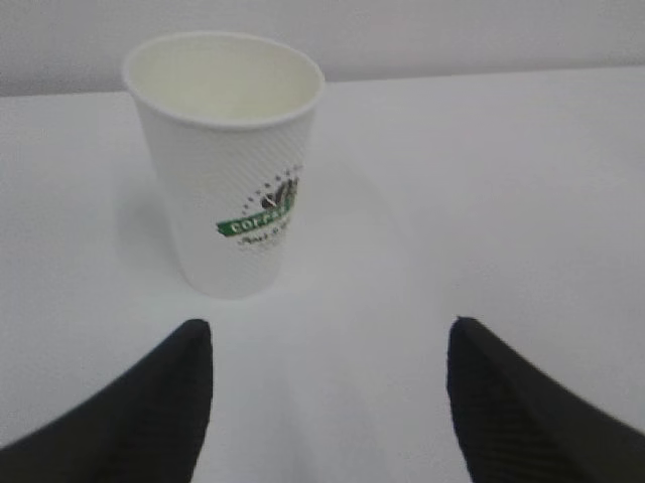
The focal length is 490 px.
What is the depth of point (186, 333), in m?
0.106
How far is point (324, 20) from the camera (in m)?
0.472
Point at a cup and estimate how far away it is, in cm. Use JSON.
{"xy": [233, 171], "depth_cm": 20.1}
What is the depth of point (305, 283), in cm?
28.4
